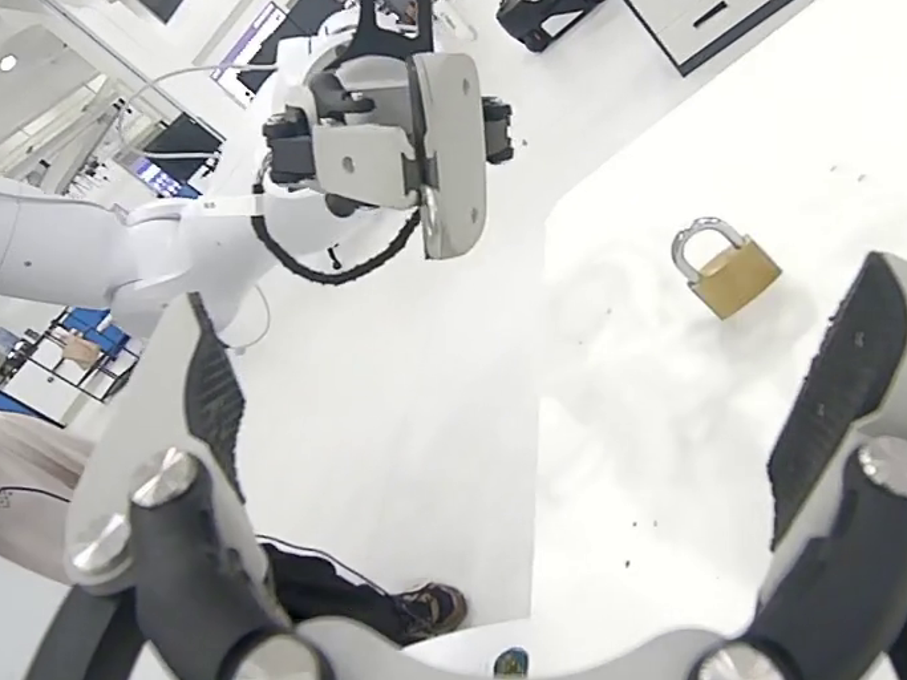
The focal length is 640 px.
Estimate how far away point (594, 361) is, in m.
0.436
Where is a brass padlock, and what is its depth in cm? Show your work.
Pixel: (741, 272)
Endpoints: (693, 288), (748, 237)
Span in the image = sqrt((748 - 693)**2 + (288 - 237)**2) = 75 px
Actual span ~ 4.1 cm
Depth = focal length * actual span / span in the image = 640 * 4.1 / 75 = 35.0 cm
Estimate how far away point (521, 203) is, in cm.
264.7
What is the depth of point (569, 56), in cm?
329.4
